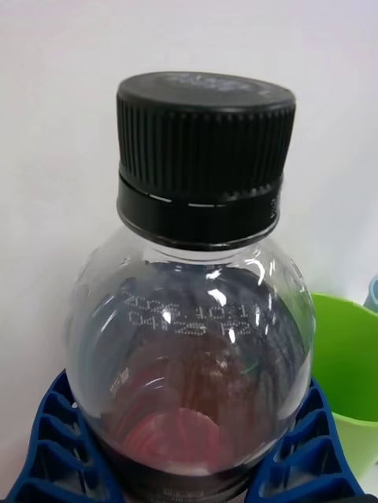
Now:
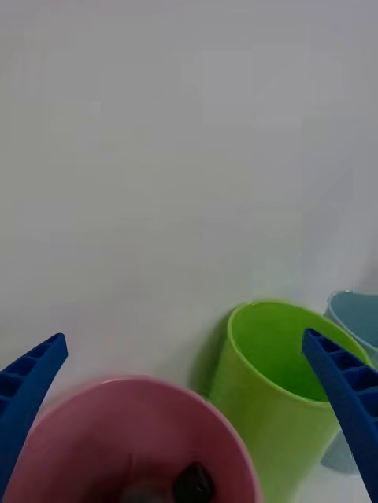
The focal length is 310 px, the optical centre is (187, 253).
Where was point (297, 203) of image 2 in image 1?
[324, 181]
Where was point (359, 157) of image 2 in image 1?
out of view
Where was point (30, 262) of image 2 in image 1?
out of view
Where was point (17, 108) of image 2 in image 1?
out of view
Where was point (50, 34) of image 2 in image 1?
out of view
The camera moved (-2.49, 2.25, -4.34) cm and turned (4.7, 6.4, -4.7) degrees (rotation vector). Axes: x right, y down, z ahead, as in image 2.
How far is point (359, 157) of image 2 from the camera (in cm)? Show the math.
Match in image 1: out of view, so can't triangulate
Depth ≈ 42.0 cm
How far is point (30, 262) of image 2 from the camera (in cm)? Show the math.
Match in image 1: out of view, so can't triangulate
Depth ≈ 18.9 cm
